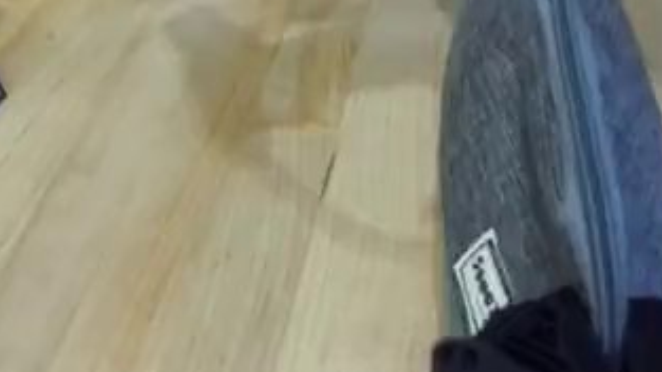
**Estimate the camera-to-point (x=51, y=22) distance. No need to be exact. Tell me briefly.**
Roughly 0.50 m.

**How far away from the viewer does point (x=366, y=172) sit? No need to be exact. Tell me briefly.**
Around 0.35 m.

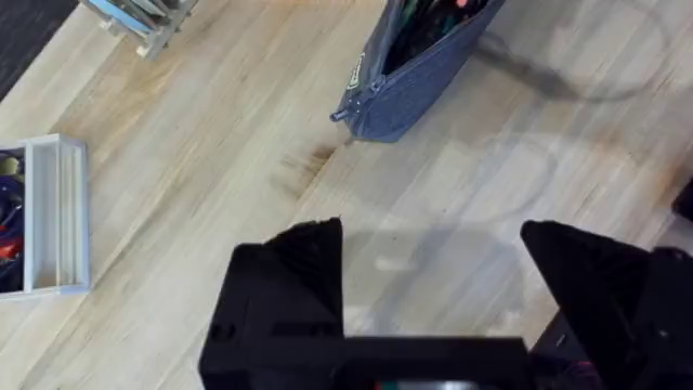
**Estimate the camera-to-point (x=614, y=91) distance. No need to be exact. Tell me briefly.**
Roughly 0.42 m.

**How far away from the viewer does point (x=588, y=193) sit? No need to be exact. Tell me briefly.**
Around 0.41 m.

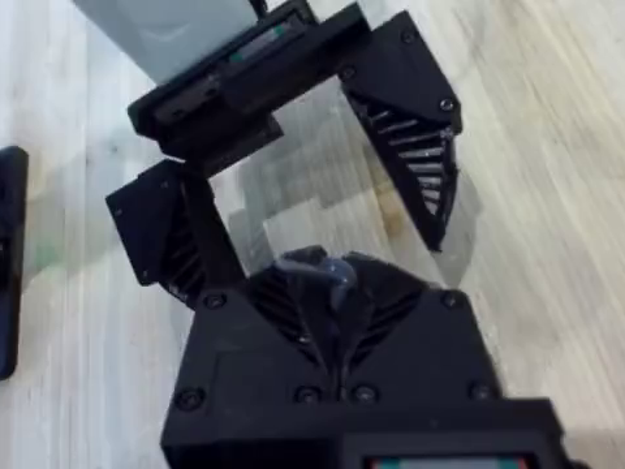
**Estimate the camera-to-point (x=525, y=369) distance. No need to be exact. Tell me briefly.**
Roughly 0.26 m.

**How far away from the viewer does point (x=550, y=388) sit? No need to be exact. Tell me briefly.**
Around 0.25 m.

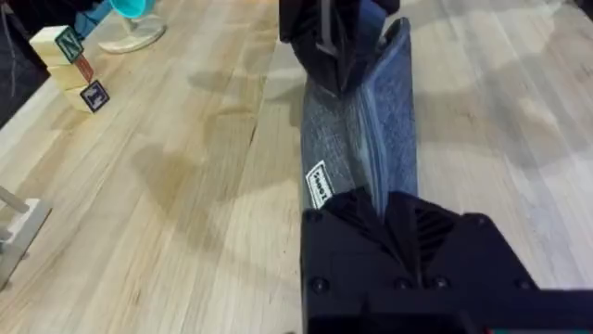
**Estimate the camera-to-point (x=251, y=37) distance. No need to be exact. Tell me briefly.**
Roughly 0.47 m.

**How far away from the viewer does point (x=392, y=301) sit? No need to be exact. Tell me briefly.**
Around 0.10 m.

